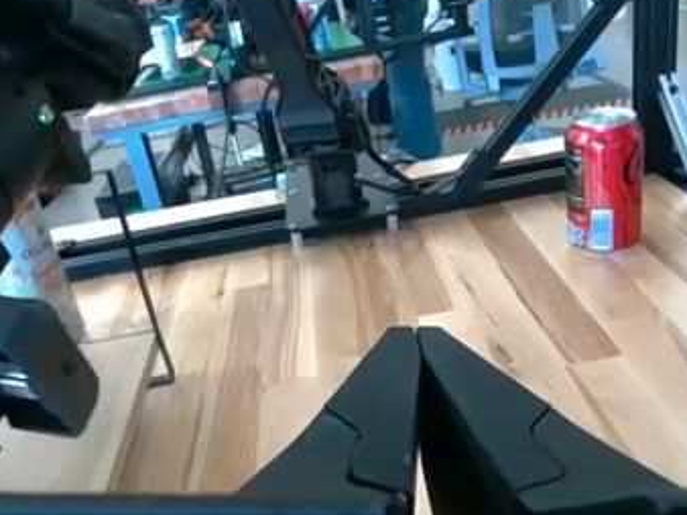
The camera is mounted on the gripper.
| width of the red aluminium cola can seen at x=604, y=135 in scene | 6.1 cm |
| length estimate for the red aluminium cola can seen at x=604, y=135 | 12.6 cm |
